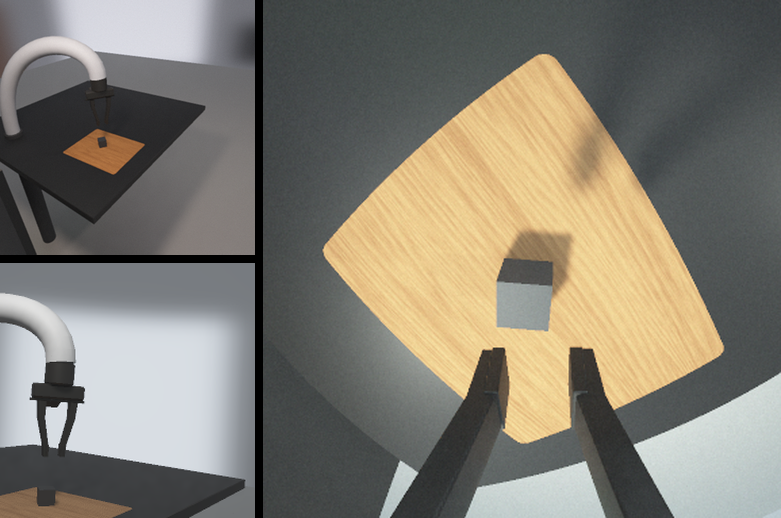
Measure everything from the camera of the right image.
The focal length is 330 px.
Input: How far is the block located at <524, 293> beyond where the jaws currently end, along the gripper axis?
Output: approx. 6.9 centimeters
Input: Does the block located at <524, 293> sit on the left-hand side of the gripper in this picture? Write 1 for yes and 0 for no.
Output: 1
